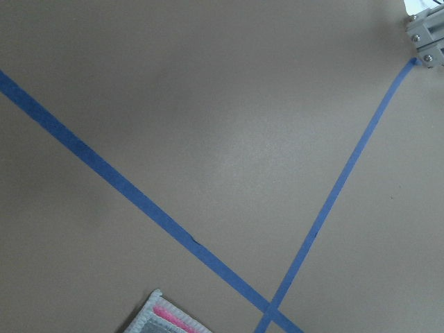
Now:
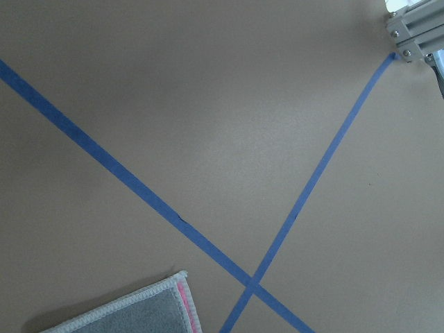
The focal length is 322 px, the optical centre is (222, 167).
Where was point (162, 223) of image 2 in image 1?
[174, 246]
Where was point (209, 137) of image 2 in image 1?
[223, 150]
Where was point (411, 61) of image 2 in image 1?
[432, 66]
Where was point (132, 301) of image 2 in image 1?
out of view
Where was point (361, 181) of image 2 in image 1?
[383, 194]
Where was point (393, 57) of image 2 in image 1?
[414, 63]
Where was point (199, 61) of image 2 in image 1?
[212, 68]
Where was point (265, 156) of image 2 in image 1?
[283, 170]
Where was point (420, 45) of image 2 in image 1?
[442, 50]
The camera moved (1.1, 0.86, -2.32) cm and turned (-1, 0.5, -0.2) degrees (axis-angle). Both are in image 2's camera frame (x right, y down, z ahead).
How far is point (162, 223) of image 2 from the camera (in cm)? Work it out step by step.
In image 1: (174, 246)
Lens distortion: small
Corrected for the turn = (174, 246) rotated by (1, -0.5, 0.2) degrees = (171, 240)
Shift in y = 240 − 223 = 17 px
Pixels from centre = 240 − 167 = 73 px
Depth = (focal length × move down − pixels from centre × move ahead) ÷ shift = (322 × 0.86 − 73 × (-2.32)) ÷ 17 = (276.92 − (-169.36)) ÷ 17 = 446.28 ÷ 17 = 26.3 cm
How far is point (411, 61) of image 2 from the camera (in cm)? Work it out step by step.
In image 1: (432, 66)
Lens distortion: small
Corrected for the turn = (432, 66) rotated by (1, -0.5, 0.2) degrees = (430, 61)
Shift in x = 430 − 411 = 19 px
Pixels from centre = 430 − 222 = 208 px
Depth = (focal length × move right − pixels from centre × move ahead) ÷ shift = (322 × 1.1 − 208 × (-2.32)) ÷ 19 = (354.2 − (-482.56)) ÷ 19 = 836.76 ÷ 19 = 44.0 cm
